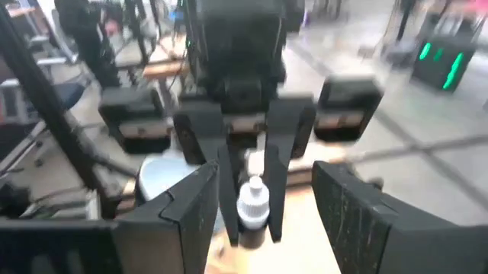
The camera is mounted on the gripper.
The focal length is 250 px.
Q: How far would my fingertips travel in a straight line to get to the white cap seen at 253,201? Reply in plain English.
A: The straight-line distance between the gripper tips and the white cap seen at 253,201 is 0.018 metres.
